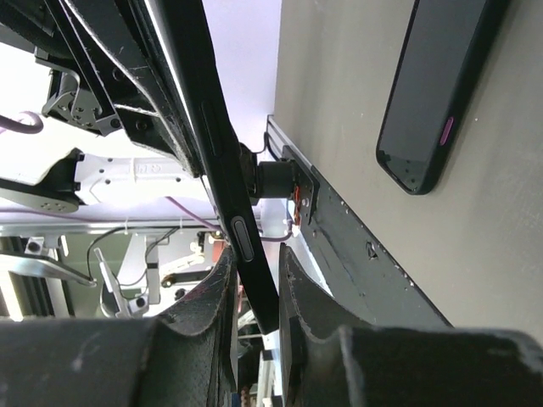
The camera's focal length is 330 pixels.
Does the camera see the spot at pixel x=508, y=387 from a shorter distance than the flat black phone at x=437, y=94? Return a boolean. True
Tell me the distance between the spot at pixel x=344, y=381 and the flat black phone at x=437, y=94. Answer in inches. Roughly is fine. 9in
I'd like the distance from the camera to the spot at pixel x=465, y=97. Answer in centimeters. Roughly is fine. 20cm
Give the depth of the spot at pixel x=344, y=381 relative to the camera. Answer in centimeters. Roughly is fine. 4cm
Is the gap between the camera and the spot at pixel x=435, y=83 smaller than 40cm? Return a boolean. True
